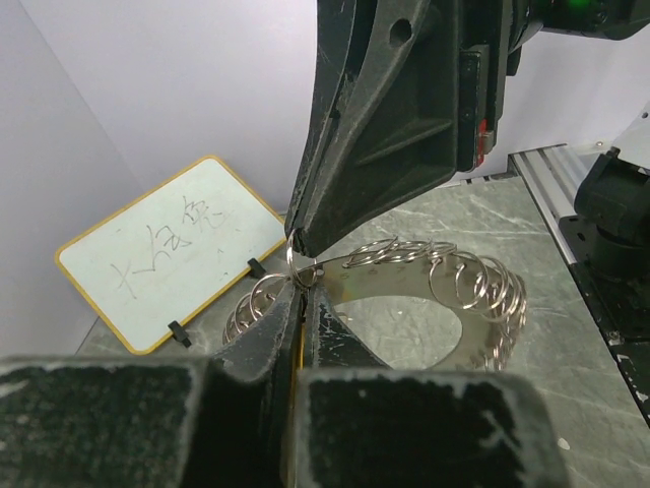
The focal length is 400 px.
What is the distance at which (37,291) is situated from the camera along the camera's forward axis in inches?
23.15

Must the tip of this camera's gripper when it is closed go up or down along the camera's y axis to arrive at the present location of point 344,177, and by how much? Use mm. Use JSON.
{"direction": "up", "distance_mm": 43}

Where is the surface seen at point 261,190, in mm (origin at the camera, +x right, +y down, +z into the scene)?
(-124, -111, 793)

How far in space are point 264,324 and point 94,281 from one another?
56.7cm

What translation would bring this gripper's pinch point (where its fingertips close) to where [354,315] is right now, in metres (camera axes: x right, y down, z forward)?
(0.040, 0.073, 0.379)

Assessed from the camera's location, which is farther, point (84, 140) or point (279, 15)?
point (84, 140)

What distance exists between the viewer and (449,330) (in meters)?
0.473

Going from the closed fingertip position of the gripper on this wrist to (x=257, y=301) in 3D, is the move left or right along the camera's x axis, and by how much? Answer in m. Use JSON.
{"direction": "left", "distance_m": 0.029}

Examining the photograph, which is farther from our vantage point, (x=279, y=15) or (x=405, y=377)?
(x=279, y=15)

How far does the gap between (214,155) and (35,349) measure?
406 millimetres

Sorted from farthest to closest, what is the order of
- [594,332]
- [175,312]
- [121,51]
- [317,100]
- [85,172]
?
[85,172]
[121,51]
[175,312]
[594,332]
[317,100]

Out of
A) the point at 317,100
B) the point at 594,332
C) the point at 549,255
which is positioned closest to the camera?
the point at 317,100

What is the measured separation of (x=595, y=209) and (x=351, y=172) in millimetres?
370

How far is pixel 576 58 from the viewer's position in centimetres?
58.9

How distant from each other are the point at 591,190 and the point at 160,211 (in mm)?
582

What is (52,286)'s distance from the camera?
61.2 cm

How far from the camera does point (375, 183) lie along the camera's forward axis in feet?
0.509

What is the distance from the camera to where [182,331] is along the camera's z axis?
55.2 cm

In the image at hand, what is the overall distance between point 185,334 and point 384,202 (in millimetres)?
470

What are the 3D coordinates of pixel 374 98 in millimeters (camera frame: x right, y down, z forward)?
(17, -50, 135)

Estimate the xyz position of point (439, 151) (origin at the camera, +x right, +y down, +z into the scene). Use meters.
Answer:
(0.049, -0.040, 0.168)

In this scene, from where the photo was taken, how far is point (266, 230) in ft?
2.139

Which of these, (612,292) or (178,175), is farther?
(178,175)

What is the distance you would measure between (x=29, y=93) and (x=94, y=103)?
10.7 cm

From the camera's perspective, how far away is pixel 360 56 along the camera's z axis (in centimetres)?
14.5

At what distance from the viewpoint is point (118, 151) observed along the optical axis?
30.05 inches

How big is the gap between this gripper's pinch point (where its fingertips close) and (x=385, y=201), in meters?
0.045
